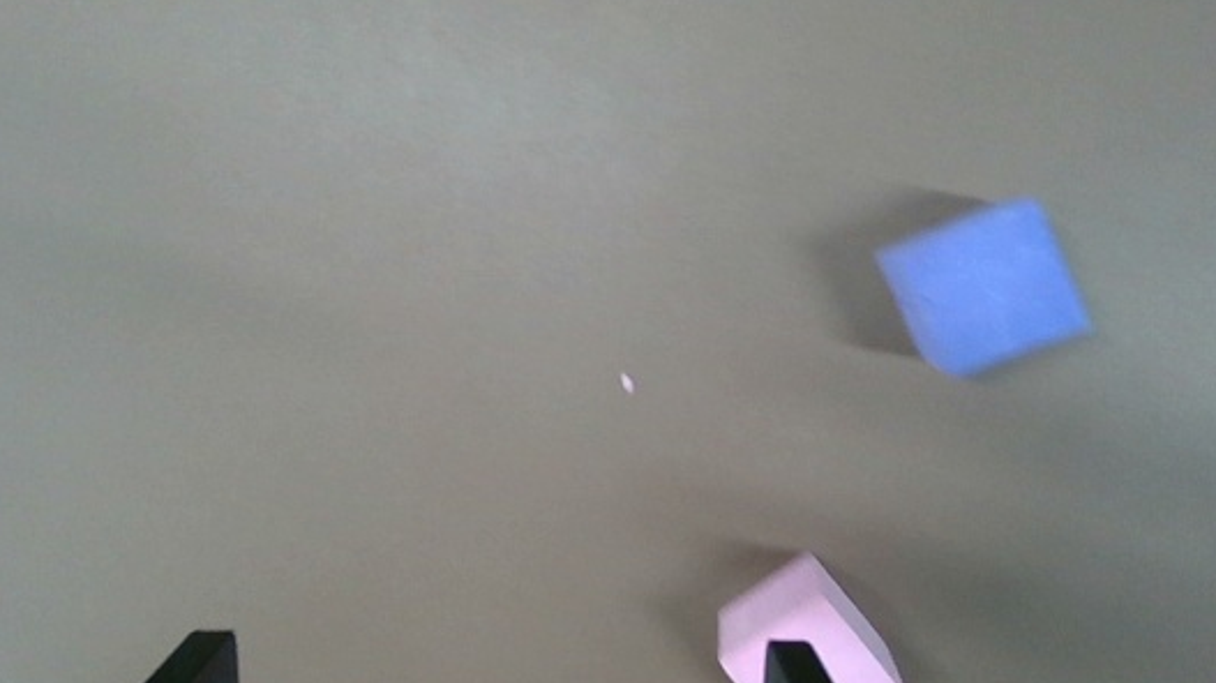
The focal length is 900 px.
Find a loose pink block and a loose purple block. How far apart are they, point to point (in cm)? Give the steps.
Loose pink block: pixel (843, 651), depth ≈ 40.8 cm
Loose purple block: pixel (984, 282), depth ≈ 37.7 cm
Difference across the image ≈ 17.4 cm
Depth difference = 40.8 - 37.7 = 3.1 cm
Distance = sqrt(difference across the image^2 + depth difference^2) = sqrt(17.4^2 + 3.1^2) = 17.7 cm
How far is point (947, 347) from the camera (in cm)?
38.6
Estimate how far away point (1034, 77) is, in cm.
41.8
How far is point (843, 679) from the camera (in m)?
0.41
